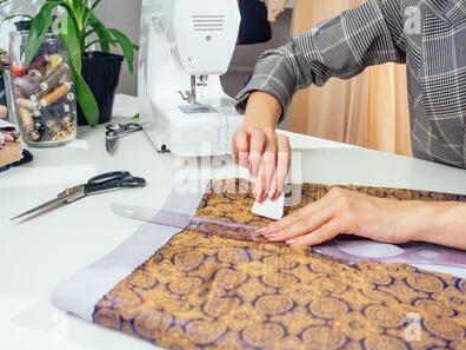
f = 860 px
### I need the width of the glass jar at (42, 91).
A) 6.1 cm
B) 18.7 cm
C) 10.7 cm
C

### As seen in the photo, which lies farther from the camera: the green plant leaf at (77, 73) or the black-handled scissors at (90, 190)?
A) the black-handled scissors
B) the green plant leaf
B

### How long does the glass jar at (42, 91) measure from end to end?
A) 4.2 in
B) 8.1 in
B

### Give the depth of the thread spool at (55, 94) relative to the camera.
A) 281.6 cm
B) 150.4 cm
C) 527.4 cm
B

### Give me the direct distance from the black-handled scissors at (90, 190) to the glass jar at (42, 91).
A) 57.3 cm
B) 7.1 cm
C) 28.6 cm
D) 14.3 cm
C

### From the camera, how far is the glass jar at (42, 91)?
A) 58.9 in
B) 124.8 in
A

